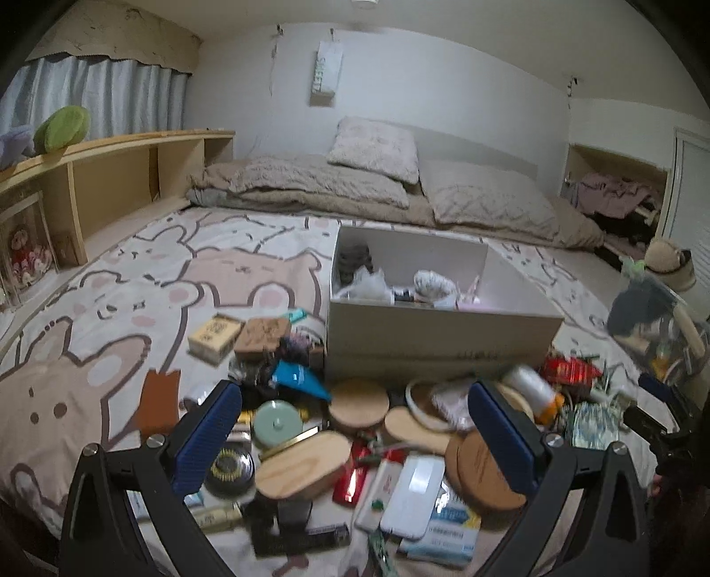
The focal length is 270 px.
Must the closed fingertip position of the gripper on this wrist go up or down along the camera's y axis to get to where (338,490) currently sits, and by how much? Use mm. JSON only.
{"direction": "down", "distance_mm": 129}

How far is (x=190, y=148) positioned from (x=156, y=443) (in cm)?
121.4

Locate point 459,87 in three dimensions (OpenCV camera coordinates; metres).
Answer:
(0.558, -1.130, 1.000)

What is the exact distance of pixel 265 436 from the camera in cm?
22.9

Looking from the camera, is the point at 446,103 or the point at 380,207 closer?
the point at 380,207

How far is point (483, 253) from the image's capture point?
504 mm

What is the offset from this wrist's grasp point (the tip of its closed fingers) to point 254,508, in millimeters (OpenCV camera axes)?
(-75, 122, 25)

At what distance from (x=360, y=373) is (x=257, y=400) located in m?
0.12

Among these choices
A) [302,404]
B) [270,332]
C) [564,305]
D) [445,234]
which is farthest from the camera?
[445,234]

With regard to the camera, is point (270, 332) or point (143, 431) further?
point (270, 332)

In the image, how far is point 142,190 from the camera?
2.711 feet

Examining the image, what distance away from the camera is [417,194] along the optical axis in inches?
43.95

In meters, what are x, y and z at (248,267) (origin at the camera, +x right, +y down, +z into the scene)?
(-0.225, -0.079, 0.558)

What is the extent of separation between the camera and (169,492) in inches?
1.75

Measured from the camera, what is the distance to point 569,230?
98.8 centimetres

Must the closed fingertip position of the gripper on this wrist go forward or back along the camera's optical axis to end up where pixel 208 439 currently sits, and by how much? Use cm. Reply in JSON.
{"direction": "back", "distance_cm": 5.3}

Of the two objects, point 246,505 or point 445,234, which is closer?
point 246,505

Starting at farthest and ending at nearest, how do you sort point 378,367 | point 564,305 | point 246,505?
point 564,305 → point 378,367 → point 246,505

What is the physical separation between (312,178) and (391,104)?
0.65 meters

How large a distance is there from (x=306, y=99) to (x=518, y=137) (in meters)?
1.18

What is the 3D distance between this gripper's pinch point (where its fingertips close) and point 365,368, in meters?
0.18

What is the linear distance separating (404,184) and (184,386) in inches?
43.83

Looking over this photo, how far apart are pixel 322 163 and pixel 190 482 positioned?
1.14 metres

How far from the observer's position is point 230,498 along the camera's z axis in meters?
0.17

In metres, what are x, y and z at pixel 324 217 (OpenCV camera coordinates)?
(-0.095, -0.301, 0.915)

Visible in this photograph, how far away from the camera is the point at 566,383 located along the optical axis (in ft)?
0.91

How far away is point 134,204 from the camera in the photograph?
0.79 metres
